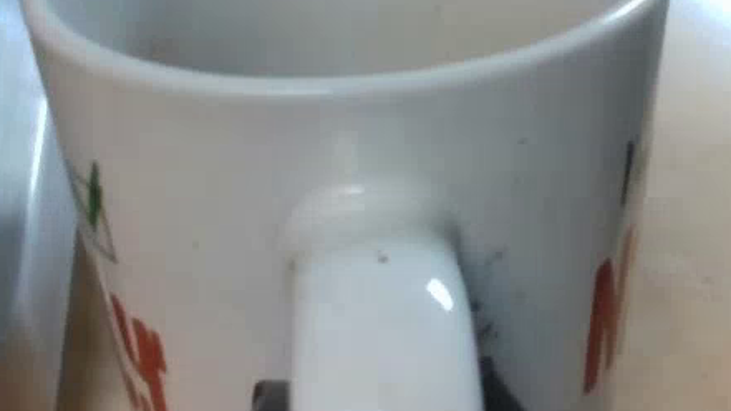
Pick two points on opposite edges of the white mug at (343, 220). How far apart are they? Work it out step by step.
True size ≈ 7.8 cm
Opposite edges: (81, 214), (631, 228)
Size in pixels = √((631 - 81)² + (228 - 214)²) = 550 px
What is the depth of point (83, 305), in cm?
28.2
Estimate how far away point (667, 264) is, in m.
0.292
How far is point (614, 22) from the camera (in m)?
0.123
